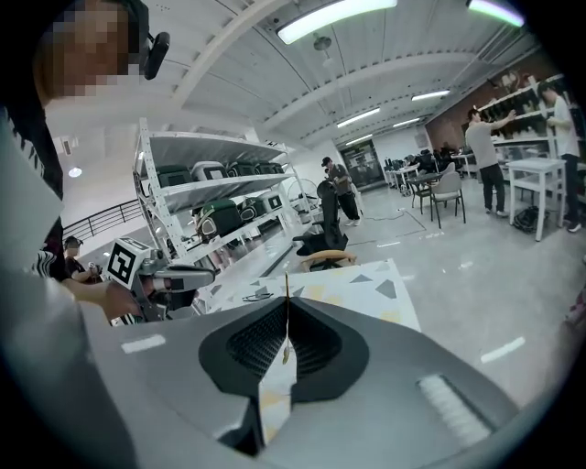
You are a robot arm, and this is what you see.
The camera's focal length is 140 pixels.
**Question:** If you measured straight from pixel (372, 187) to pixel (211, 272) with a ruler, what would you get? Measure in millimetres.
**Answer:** Approximately 5924 millimetres

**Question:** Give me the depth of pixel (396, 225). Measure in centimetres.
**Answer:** Approximately 211.0 centimetres

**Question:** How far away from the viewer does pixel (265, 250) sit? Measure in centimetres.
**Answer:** Approximately 159.2 centimetres

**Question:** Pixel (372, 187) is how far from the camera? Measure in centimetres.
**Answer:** Approximately 481.9 centimetres

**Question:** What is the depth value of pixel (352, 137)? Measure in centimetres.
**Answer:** Approximately 438.3 centimetres

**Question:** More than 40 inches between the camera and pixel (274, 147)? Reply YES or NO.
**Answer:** YES

